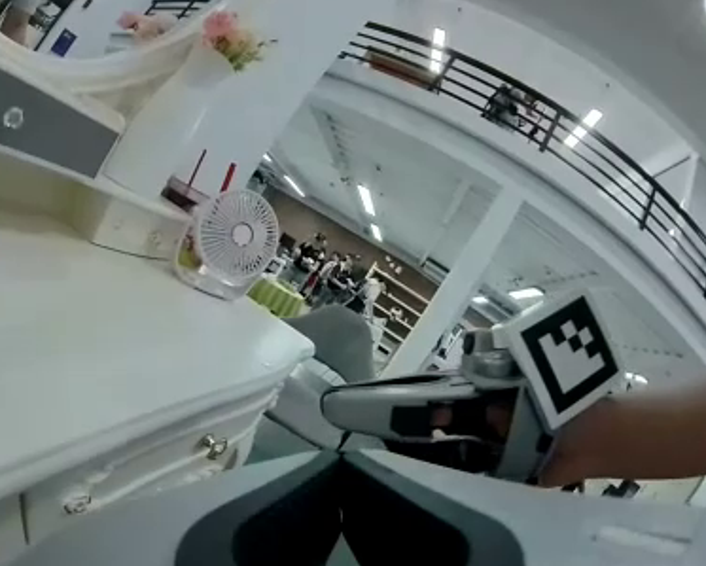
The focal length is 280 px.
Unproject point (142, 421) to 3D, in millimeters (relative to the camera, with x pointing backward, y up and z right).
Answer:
(-150, -90, -141)

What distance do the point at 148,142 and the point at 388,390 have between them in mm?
449

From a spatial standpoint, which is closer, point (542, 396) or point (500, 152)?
point (542, 396)

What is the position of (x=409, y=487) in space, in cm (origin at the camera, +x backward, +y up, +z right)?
(-6.8, -5.7, 1.7)

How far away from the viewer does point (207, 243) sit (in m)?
0.415

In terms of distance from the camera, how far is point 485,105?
2.840 meters

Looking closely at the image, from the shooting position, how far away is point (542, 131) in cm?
263.4

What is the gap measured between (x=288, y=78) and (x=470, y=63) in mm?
3258

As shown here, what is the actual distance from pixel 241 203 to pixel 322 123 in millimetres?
3812

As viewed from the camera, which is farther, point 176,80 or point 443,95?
point 443,95

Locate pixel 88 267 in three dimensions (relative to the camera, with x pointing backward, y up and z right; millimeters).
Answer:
(-265, 25, -314)

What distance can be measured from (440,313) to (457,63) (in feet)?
9.658

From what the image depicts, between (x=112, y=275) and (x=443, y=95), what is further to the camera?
(x=443, y=95)

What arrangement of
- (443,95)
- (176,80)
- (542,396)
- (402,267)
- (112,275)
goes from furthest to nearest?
(402,267) → (443,95) → (176,80) → (112,275) → (542,396)

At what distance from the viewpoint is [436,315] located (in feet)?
8.239

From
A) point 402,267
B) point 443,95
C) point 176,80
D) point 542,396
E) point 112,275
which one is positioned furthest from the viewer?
point 402,267

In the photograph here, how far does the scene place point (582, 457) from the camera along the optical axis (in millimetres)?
133

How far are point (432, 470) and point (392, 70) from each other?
153.27 inches

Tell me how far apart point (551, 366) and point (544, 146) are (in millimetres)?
3434

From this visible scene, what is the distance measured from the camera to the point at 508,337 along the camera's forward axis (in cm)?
14.8

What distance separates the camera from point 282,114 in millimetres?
742

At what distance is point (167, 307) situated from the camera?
1.038 ft

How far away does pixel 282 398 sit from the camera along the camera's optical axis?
93.2 centimetres
